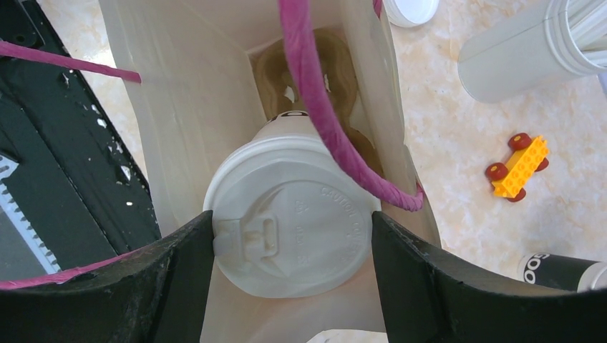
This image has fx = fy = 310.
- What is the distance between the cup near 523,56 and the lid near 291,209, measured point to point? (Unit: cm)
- Around 38.1 cm.
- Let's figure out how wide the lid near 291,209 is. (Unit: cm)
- Around 8.0 cm.
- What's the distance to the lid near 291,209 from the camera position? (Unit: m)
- Around 0.138 m.
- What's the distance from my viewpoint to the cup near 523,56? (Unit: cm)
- Around 36.3 cm.
